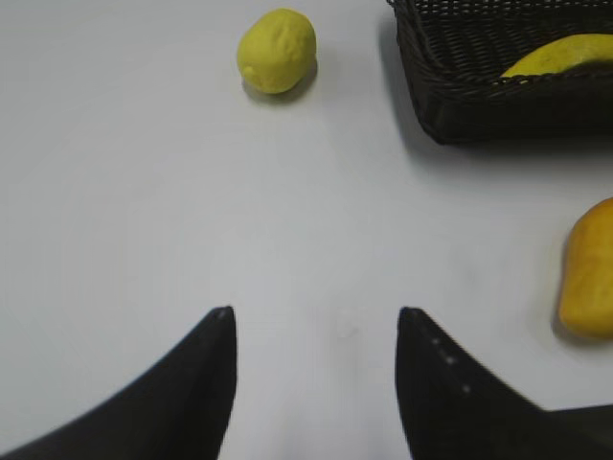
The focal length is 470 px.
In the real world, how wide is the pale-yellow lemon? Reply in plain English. Best guess: 7.3 cm.
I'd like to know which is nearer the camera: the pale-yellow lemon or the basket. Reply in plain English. Going with the basket.
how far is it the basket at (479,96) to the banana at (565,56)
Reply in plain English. About 13.4 cm.
